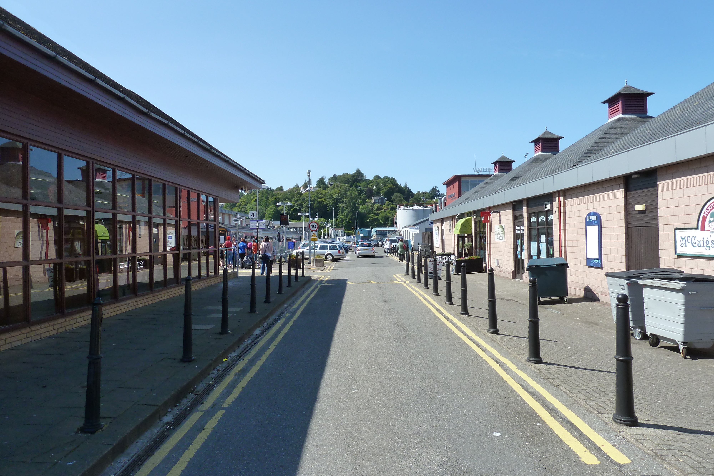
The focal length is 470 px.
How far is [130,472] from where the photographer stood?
372cm

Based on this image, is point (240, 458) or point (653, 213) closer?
point (240, 458)

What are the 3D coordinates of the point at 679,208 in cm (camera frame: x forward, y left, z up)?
(968, -661, 60)

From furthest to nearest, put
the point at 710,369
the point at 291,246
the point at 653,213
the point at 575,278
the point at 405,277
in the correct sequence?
the point at 291,246, the point at 405,277, the point at 575,278, the point at 653,213, the point at 710,369

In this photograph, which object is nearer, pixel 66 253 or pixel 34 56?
pixel 34 56

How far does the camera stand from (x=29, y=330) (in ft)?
24.9

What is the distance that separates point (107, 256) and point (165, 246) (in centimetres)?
352

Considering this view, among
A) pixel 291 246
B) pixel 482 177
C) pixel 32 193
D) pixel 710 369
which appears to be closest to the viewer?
pixel 710 369

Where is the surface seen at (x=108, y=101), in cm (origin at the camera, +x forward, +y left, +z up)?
(843, 444, 244)

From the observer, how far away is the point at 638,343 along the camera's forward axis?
7887 mm

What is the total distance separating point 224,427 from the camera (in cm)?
458

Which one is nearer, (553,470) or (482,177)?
(553,470)

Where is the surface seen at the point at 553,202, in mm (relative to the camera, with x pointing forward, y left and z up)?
(15922, -6606, 1190)

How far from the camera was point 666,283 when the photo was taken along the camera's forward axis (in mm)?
7066

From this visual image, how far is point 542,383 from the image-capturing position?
19.0ft

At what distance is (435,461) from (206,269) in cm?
1510

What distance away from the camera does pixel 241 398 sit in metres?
5.41

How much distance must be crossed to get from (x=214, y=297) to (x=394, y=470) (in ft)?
36.4

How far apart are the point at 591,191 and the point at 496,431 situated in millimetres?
10931

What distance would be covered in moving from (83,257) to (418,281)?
12.7m

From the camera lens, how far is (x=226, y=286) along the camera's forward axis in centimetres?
847

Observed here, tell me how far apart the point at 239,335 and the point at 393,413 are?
417cm

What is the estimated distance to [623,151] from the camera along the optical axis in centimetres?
1123
